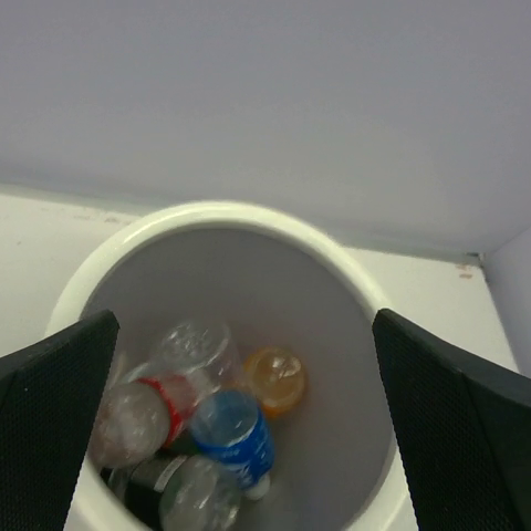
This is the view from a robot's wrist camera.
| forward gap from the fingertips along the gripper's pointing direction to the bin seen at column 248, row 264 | 0.15m. |
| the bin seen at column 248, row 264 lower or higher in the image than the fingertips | Higher. |
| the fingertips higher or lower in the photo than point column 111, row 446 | Higher. |
